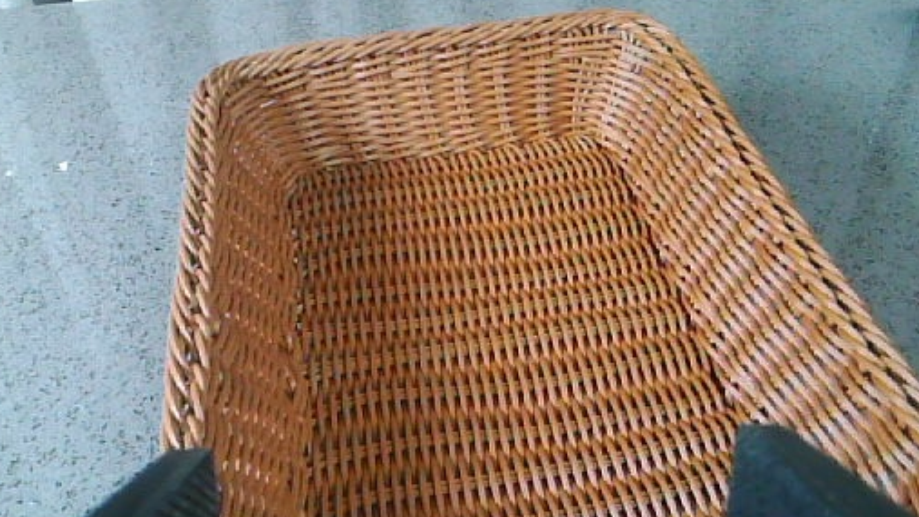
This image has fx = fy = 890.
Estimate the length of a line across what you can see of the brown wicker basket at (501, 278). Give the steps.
Actual span: about 23.8 cm
Edge pixels: (165, 416), (883, 336)
Span in the image = sqrt((883 - 165)^2 + (416 - 336)^2) = 722 px
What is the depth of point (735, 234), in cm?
37.1
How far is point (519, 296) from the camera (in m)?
0.40
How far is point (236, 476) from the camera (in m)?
0.29
